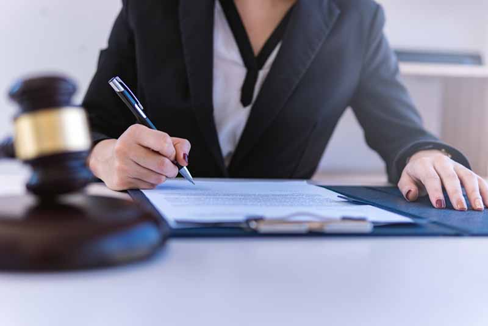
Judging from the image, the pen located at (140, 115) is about 145 mm long.
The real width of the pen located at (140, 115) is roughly 11 mm.
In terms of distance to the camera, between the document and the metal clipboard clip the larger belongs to the document.
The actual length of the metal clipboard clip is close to 100 mm.
